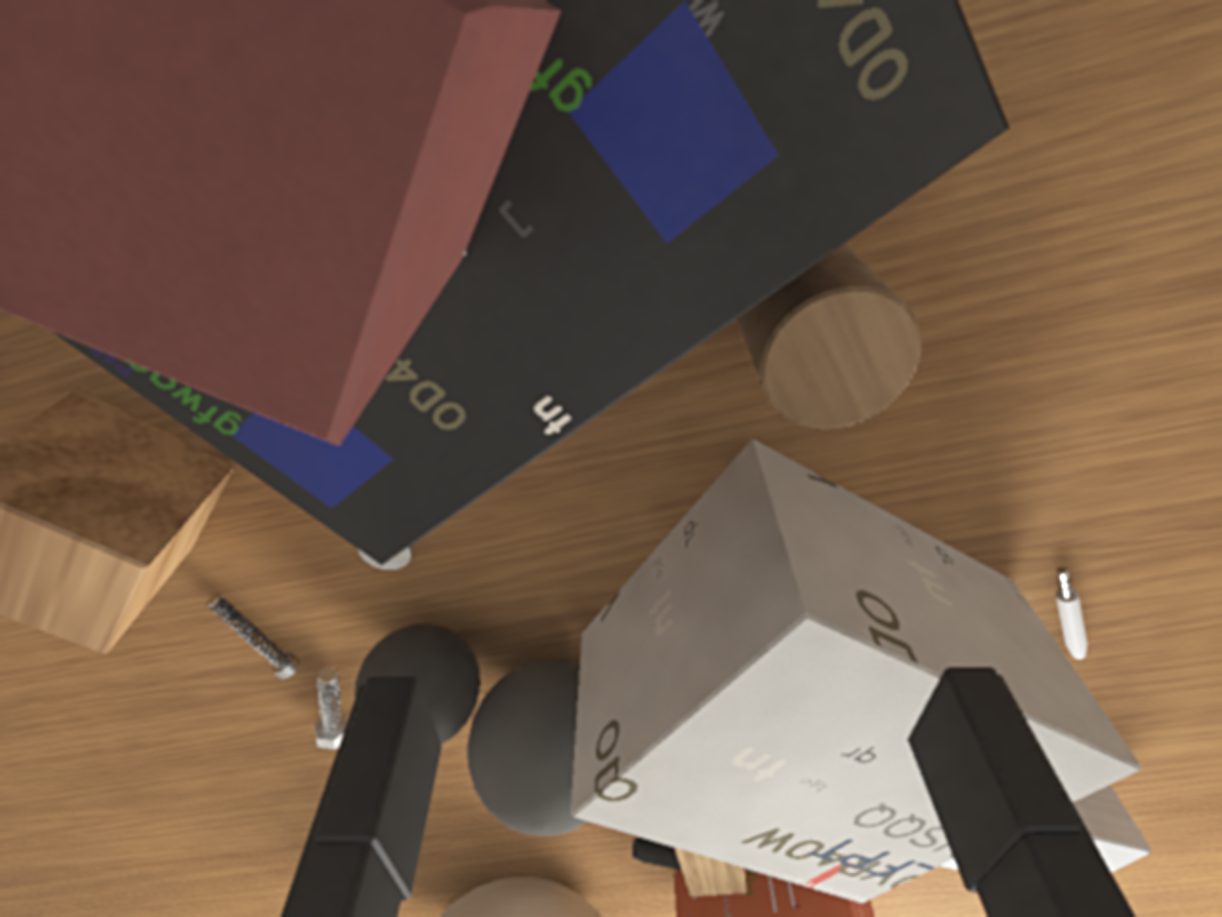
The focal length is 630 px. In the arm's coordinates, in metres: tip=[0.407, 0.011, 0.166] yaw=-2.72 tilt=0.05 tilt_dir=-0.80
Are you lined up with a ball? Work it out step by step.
Ball: at (527, 747)
Going straight down, the gripper lands at: (654, 429)
Offset right in the image ≈ -0.042 m
Offset up in the image ≈ -0.095 m
Image right, in the arm's axes = (cos(yaw), sin(yaw)) = (cos(-2.72), sin(-2.72)) = (-0.912, -0.409)
Image up, in the arm's axes = (-sin(yaw), cos(yaw)) = (0.409, -0.912)
Move = offset right × image right + offset up × image up = -0.042 × (-0.912, -0.409) + (-0.095) × (0.409, -0.912) = (-0.001, 0.104) m
Target = tip + move = (0.407, 0.011) + (-0.001, 0.104) = (0.406, 0.115) m
Length of the move = √((-0.001)² + 0.104²) = 0.104 m
Lined up (within 0.02 m)? 0.104 ≥ 0.02, so no
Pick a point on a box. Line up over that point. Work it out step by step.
Box: at (806, 684)
Going straight down, the gripper lands at: (654, 429)
Offset right in the image ≈ 0.034 m
Offset up in the image ≈ -0.027 m
Image right, in the arm's axes = (cos(yaw), sin(yaw)) = (cos(-2.72), sin(-2.72)) = (-0.912, -0.409)
Image up, in the arm's axes = (-sin(yaw), cos(yaw)) = (0.409, -0.912)
Move = offset right × image right + offset up × image up = 0.034 × (-0.912, -0.409) + (-0.027) × (0.409, -0.912) = (-0.042, 0.011) m
Target = tip + move = (0.407, 0.011) + (-0.042, 0.011) = (0.365, 0.022) m
Length of the move = √((-0.042)² + 0.011²) = 0.043 m
Lined up already (within 0.02 m)? 0.043 ≥ 0.02, so no
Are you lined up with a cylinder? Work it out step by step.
Cylinder: at (833, 342)
Going straight down, the gripper lands at: (654, 429)
Offset right in the image ≈ 0.032 m
Offset up in the image ≈ 0.048 m
Image right, in the arm's axes = (cos(yaw), sin(yaw)) = (cos(-2.72), sin(-2.72)) = (-0.912, -0.409)
Image up, in the arm's axes = (-sin(yaw), cos(yaw)) = (0.409, -0.912)
Move = offset right × image right + offset up × image up = 0.032 × (-0.912, -0.409) + 0.048 × (0.409, -0.912) = (-0.010, -0.057) m
Target = tip + move = (0.407, 0.011) + (-0.010, -0.057) = (0.397, -0.046) m
Length of the move = √((-0.010)² + (-0.057)²) = 0.058 m
Lined up (within 0.02 m)? 0.058 ≥ 0.02, so no
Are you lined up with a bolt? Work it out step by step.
Bolt: at (254, 637)
Going straight down, the gripper lands at: (654, 429)
Offset right in the image ≈ -0.150 m
Offset up in the image ≈ -0.087 m
Image right, in the arm's axes = (cos(yaw), sin(yaw)) = (cos(-2.72), sin(-2.72)) = (-0.912, -0.409)
Image up, in the arm's axes = (-sin(yaw), cos(yaw)) = (0.409, -0.912)
Move = offset right × image right + offset up × image up = -0.150 × (-0.912, -0.409) + (-0.087) × (0.409, -0.912) = (0.101, 0.141) m
Target = tip + move = (0.407, 0.011) + (0.101, 0.141) = (0.508, 0.152) m
Length of the move = √(0.101² + 0.141²) = 0.173 m
Lined up (within 0.02 m)? 0.173 ≥ 0.02, so no
